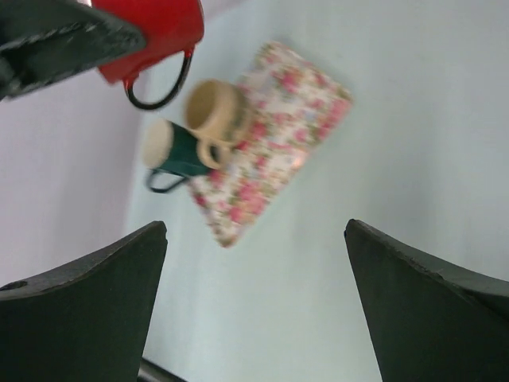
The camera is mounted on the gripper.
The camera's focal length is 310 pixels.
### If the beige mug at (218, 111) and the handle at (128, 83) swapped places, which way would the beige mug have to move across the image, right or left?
left

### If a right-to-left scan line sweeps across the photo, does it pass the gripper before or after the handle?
before

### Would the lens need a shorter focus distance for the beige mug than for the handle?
no

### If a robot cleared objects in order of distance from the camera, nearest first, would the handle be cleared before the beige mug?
yes

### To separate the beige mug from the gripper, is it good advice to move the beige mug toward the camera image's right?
no

